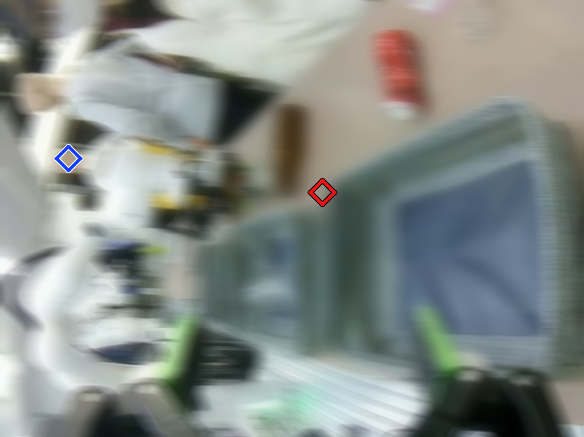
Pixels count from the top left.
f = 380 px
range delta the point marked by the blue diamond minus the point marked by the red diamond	159.4 cm
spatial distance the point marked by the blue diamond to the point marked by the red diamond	226.9 cm
